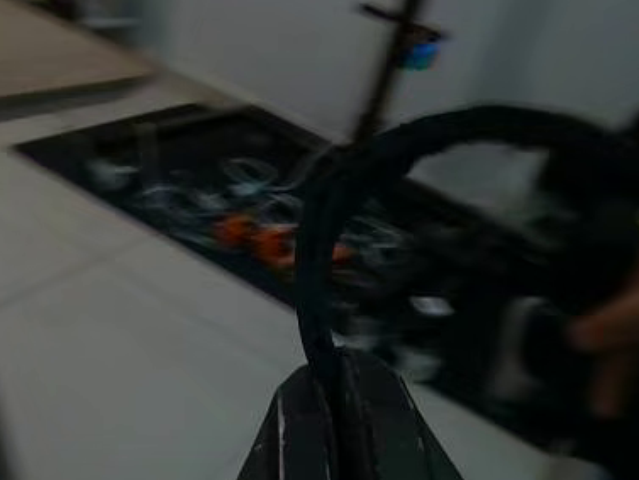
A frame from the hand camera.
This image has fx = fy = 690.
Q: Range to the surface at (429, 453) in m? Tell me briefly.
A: Estimated at 0.08 m.
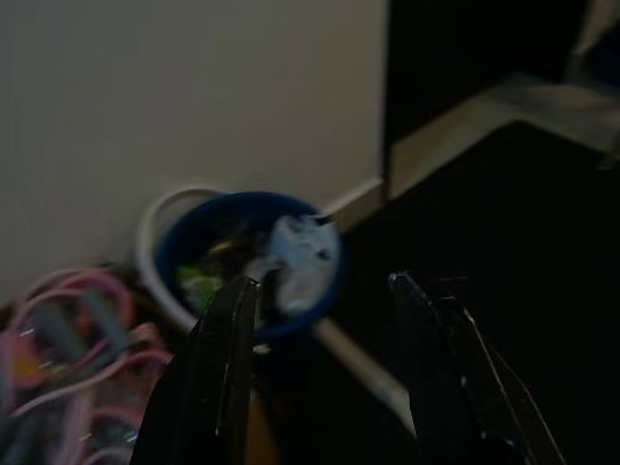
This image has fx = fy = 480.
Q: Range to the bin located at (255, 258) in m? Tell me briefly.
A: Estimated at 0.78 m.
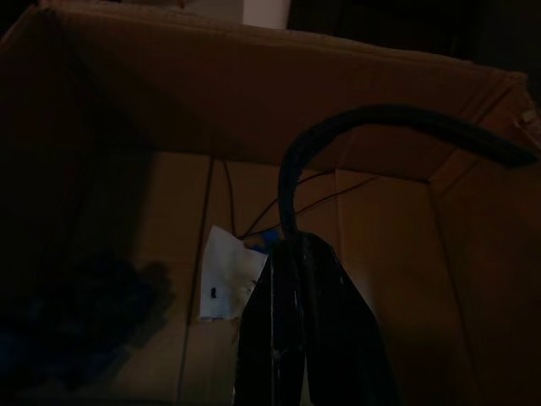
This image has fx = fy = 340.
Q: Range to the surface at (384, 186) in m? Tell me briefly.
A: Estimated at 0.42 m.
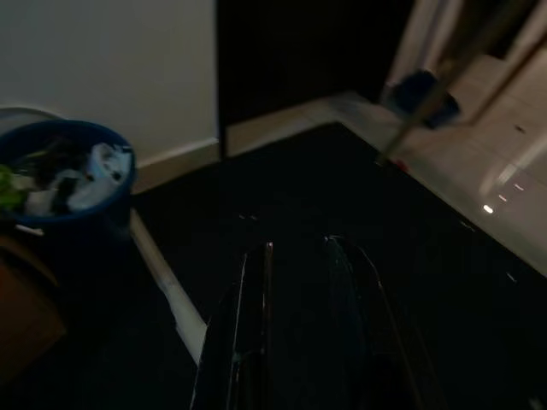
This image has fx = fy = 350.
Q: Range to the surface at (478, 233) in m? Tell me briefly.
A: Estimated at 1.09 m.
